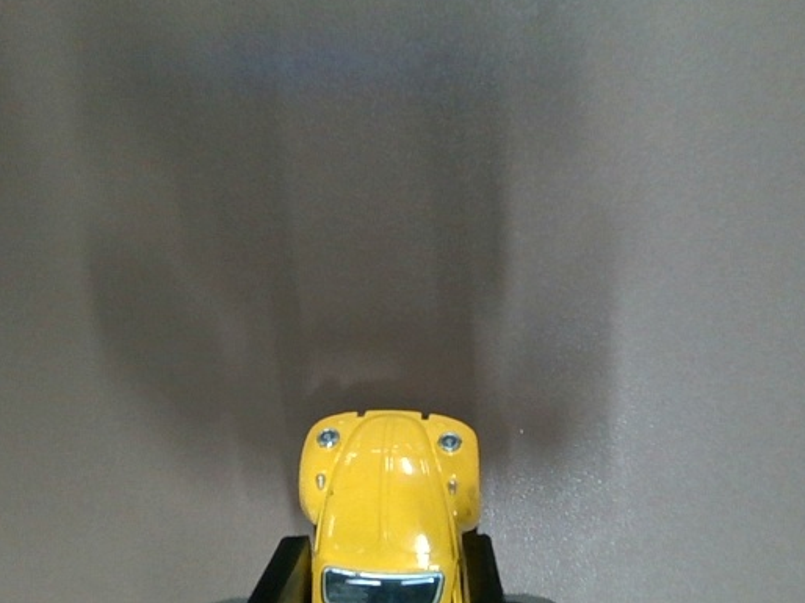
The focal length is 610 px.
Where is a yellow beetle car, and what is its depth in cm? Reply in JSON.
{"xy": [387, 476], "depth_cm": 14.3}
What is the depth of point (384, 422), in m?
0.150
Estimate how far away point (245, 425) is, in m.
0.170
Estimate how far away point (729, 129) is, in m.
0.147
